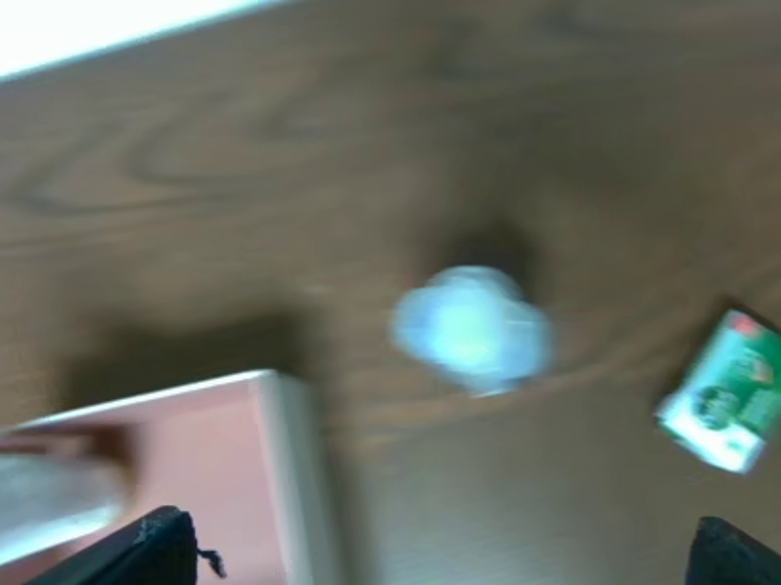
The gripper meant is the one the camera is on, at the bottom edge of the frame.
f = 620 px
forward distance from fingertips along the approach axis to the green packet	26.4 cm
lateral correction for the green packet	19.3 cm right
